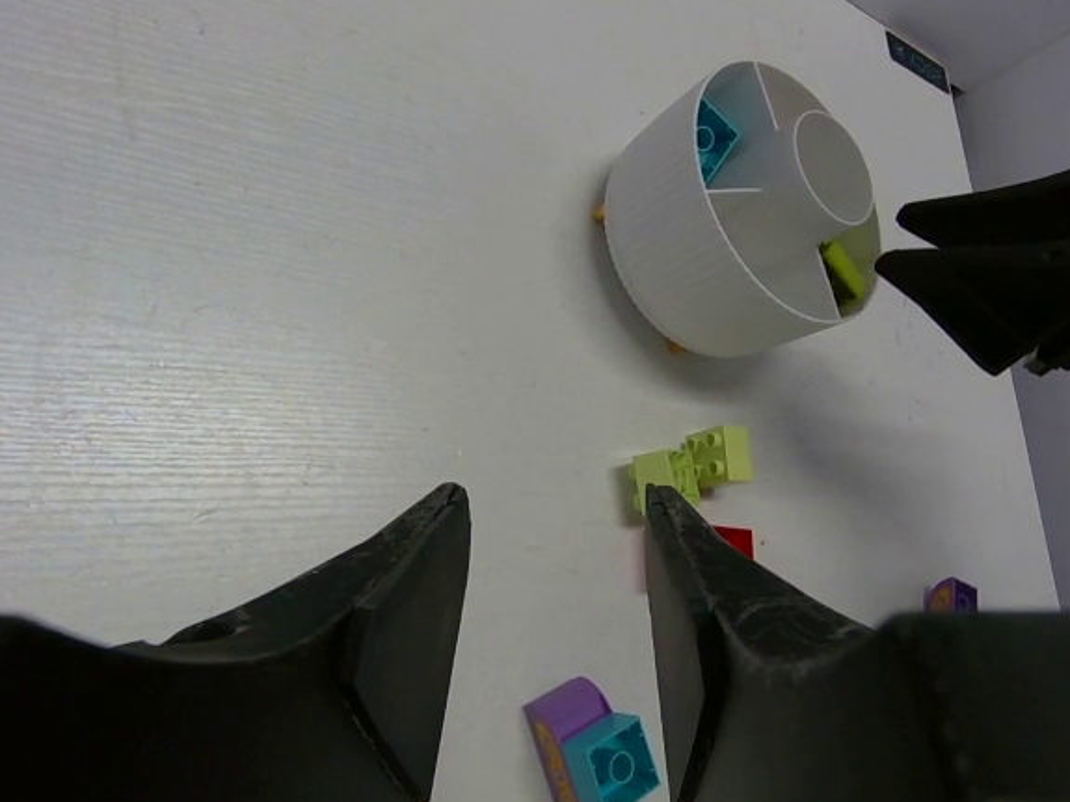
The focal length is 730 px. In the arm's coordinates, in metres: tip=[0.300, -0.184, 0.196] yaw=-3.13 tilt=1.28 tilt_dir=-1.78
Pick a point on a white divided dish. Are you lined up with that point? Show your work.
White divided dish: at (721, 267)
Going straight down, the gripper lands at: (295, 577)
Offset right in the image ~ 0.153 m
Offset up in the image ~ 0.148 m
Image right, in the arm's axes = (cos(yaw), sin(yaw)) = (cos(-3.13), sin(-3.13)) = (-1.000, -0.012)
Image up, in the arm's axes = (-sin(yaw), cos(yaw)) = (0.012, -1.000)
Move = offset right * image right + offset up * image up = 0.153 * (-1.000, -0.012) + 0.148 * (0.012, -1.000) = (-0.151, -0.150) m
New position = tip + move = (0.300, -0.184) + (-0.151, -0.150) = (0.149, -0.334) m
Length of the move = sqrt((-0.151)**2 + (-0.150)**2) = 0.213 m
Lined up (within 0.02 m)? 0.213 >= 0.02, so no
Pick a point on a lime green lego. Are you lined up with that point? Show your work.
Lime green lego: at (721, 449)
Going straight down, the gripper lands at: (295, 577)
Offset right in the image ~ 0.208 m
Offset up in the image ~ 0.082 m
Image right, in the arm's axes = (cos(yaw), sin(yaw)) = (cos(-3.13), sin(-3.13)) = (-1.000, -0.012)
Image up, in the arm's axes = (-sin(yaw), cos(yaw)) = (0.012, -1.000)
Move = offset right * image right + offset up * image up = 0.208 * (-1.000, -0.012) + 0.082 * (0.012, -1.000) = (-0.207, -0.084) m
New position = tip + move = (0.300, -0.184) + (-0.207, -0.084) = (0.093, -0.268) m
Length of the move = sqrt((-0.207)**2 + (-0.084)**2) = 0.223 m
Lined up (within 0.02 m)? 0.223 >= 0.02, so no
